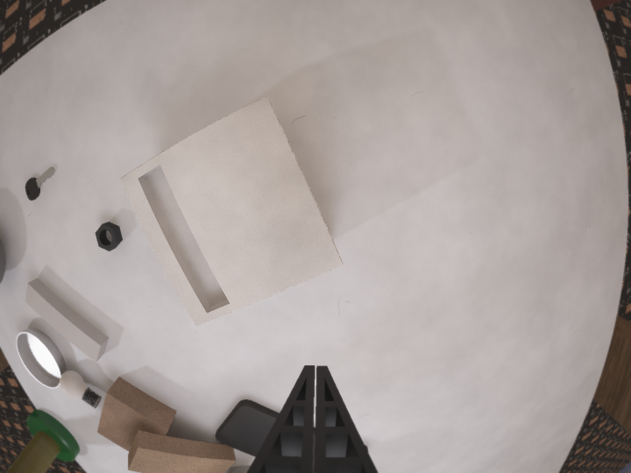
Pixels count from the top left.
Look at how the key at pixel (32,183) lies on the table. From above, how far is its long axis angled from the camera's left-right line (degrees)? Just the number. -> 23
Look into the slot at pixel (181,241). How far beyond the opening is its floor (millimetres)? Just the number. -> 10
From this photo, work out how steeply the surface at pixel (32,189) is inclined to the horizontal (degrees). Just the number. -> 2
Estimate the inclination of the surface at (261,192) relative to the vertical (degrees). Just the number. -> 90
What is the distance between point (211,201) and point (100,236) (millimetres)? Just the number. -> 127
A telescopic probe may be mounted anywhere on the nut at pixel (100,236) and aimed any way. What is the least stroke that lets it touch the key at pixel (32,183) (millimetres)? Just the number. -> 73
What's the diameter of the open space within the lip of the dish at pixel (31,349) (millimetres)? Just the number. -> 70
